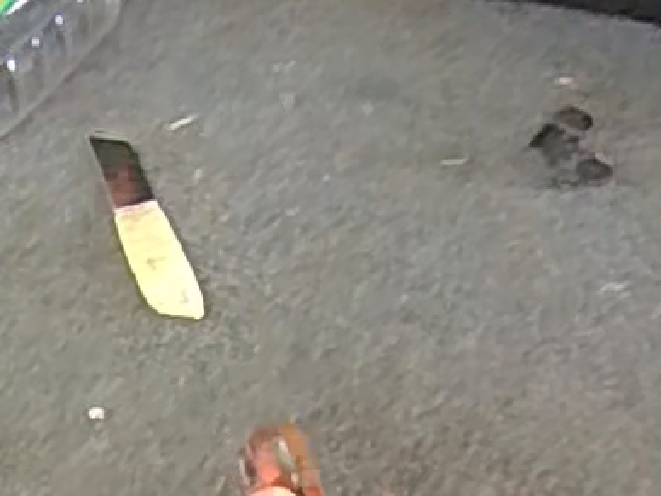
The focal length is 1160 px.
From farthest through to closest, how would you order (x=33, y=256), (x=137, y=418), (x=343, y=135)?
(x=343, y=135) > (x=33, y=256) > (x=137, y=418)

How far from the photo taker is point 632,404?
0.41 m

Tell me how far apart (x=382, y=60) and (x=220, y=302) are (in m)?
0.16

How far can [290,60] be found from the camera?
0.52m

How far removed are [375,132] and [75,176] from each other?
0.416ft

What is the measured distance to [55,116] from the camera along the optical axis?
1.599 ft

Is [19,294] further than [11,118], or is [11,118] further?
[11,118]

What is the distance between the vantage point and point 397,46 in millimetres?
535

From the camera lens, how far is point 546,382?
417 millimetres

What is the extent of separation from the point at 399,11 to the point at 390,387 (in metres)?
0.21

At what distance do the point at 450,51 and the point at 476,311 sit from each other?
152mm

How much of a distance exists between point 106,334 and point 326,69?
17.2cm

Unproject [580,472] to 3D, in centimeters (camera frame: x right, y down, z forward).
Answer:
(8.4, 7.6, 39.4)

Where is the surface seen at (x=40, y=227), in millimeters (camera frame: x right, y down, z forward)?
(-112, -8, 446)

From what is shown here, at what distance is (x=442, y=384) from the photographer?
414 mm

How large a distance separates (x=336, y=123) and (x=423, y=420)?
0.490 feet

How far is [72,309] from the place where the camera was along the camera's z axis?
42.3 centimetres

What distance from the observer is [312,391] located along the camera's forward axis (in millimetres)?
409

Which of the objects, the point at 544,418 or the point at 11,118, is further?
the point at 11,118

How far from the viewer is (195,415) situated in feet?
1.29

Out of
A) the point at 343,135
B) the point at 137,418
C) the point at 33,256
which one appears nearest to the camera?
the point at 137,418

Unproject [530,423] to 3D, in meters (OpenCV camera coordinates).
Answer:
(0.070, 0.061, 0.405)

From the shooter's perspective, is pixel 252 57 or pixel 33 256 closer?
pixel 33 256
